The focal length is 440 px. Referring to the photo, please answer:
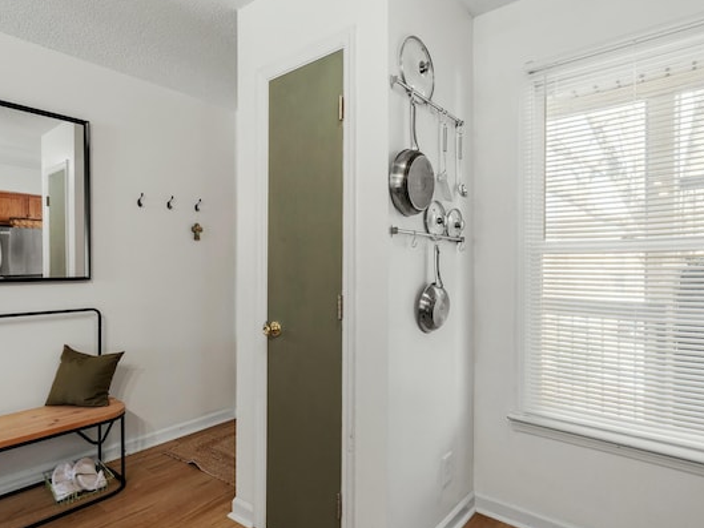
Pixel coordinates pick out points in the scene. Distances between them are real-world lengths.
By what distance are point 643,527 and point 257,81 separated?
8.32 ft

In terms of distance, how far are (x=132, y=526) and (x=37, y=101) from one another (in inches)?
90.9

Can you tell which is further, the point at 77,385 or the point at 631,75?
the point at 77,385

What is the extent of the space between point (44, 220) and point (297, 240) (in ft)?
5.32

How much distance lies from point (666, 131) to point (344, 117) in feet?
4.18

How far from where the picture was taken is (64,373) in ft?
8.16

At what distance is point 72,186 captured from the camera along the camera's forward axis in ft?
8.59

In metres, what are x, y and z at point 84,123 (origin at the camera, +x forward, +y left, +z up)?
(2.67, 1.59, 0.84)

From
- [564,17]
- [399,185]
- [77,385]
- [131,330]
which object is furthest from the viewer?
[131,330]

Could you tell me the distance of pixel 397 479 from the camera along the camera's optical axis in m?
1.64

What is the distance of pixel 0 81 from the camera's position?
2.41 meters

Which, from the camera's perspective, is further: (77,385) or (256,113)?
(77,385)

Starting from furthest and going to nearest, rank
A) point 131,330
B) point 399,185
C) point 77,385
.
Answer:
1. point 131,330
2. point 77,385
3. point 399,185

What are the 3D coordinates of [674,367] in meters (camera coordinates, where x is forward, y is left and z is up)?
(1.65, -1.26, -0.41)

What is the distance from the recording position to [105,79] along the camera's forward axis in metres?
2.80

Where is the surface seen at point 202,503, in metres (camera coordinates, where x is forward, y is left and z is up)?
(2.29, 0.76, -1.24)

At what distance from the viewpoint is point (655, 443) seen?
1.67m

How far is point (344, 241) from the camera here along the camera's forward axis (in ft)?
5.64

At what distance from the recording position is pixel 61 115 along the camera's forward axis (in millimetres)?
2607

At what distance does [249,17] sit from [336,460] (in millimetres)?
2047

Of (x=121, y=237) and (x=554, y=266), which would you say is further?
(x=121, y=237)

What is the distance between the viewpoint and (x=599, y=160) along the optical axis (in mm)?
1828

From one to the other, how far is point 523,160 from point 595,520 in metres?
1.61
